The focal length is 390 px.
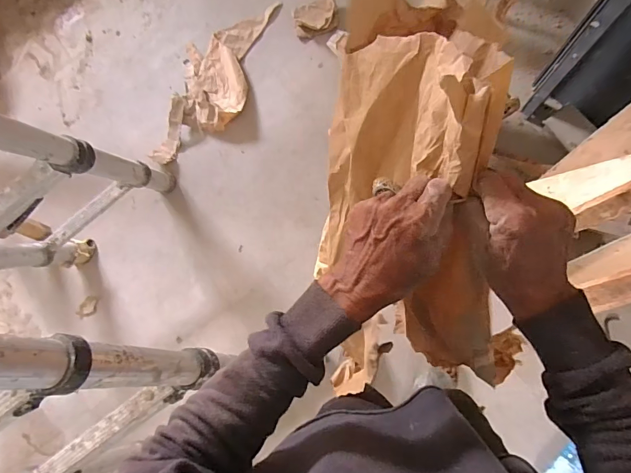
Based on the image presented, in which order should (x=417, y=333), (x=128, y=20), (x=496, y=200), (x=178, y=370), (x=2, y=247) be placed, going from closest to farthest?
1. (x=496, y=200)
2. (x=178, y=370)
3. (x=417, y=333)
4. (x=2, y=247)
5. (x=128, y=20)

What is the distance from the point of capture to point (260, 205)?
4.340ft

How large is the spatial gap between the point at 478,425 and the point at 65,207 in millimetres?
1415

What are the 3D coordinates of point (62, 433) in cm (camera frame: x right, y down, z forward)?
(-81.5, 63.6, 123.6)

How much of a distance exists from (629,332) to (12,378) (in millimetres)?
1352

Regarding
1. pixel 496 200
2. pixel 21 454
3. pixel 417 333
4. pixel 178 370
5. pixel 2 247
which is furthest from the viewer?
pixel 21 454

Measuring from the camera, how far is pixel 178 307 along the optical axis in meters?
1.301

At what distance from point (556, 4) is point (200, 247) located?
139.2 centimetres

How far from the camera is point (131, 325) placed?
51.79 inches

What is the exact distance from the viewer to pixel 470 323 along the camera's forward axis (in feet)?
1.627

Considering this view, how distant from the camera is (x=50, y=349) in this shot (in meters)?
0.426

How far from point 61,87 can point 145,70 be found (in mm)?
338

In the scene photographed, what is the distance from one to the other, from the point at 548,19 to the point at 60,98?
67.27 inches

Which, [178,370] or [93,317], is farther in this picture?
[93,317]

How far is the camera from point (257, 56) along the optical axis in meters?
1.382

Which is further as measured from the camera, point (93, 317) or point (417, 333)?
point (93, 317)

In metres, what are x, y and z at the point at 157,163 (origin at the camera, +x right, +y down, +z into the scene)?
(-0.545, -0.253, 1.335)

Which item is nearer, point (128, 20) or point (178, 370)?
point (178, 370)

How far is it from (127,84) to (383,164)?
4.202ft

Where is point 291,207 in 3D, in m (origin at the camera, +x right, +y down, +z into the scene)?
(-0.084, -0.101, 1.339)

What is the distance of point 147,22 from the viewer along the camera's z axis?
1.433m

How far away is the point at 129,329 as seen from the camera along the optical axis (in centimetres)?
131.2

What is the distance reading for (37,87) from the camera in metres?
1.442
